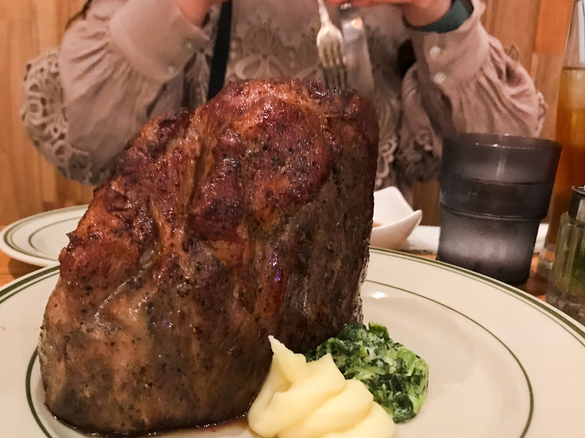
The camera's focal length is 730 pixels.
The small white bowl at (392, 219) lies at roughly 0.54 metres from the camera.
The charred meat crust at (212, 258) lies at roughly 0.30 metres from the camera.
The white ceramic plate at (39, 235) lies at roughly 0.48 metres from the camera.
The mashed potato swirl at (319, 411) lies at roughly 0.30 metres from the camera.
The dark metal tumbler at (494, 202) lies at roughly 0.44 metres from the camera.
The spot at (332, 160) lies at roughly 0.33 metres from the camera.
